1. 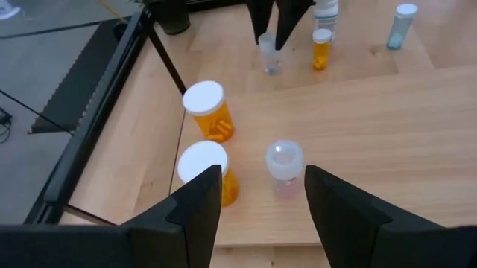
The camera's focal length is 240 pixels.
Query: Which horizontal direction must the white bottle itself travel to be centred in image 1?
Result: left
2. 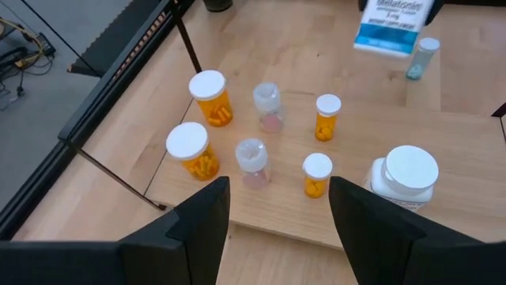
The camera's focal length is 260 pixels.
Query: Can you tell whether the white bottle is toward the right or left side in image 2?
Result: right
